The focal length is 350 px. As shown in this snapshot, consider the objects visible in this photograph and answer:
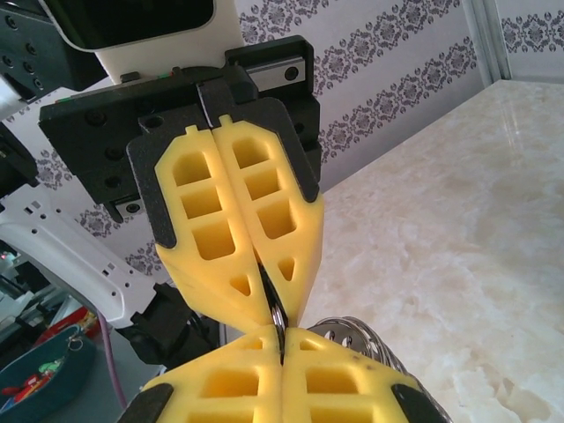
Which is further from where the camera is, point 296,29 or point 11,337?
point 11,337

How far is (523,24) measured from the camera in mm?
642

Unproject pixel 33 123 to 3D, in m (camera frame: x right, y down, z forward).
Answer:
(-0.456, -0.168, 0.629)

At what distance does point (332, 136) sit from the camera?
2.438 feet

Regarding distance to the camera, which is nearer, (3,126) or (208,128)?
(208,128)

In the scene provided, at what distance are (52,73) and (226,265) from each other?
0.581ft

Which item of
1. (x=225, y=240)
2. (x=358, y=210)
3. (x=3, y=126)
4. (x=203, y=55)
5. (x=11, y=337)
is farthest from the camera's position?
(x=11, y=337)

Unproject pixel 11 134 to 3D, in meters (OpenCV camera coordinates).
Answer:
(-0.297, -0.088, 0.375)

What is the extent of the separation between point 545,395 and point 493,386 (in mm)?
36

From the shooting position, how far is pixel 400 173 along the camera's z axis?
64.7cm

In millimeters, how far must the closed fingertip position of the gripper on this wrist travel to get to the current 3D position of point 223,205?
43

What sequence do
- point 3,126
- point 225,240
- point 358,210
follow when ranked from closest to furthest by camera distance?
point 225,240 → point 3,126 → point 358,210

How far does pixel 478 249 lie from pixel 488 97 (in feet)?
1.378

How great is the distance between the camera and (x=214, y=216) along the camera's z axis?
100 mm

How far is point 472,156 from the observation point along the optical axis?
571 mm

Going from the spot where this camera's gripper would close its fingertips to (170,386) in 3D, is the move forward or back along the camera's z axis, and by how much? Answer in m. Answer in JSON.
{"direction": "back", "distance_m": 0.030}

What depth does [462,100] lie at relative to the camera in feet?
2.544

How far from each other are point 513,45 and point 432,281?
0.572 m

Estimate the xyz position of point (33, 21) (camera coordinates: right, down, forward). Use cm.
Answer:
(-12.8, -10.0, 17.7)

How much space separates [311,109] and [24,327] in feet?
4.347

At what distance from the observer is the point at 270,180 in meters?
0.108

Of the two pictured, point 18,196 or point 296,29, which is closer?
point 18,196

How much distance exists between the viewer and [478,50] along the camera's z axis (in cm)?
73.2

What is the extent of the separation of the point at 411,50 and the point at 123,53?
0.734 m

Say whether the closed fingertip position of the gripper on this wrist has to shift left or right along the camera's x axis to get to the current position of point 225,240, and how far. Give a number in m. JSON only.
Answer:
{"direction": "left", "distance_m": 0.018}

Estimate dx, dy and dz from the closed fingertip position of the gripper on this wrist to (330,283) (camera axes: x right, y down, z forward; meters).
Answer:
(0.071, 0.067, 0.426)

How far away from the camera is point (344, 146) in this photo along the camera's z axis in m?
0.766
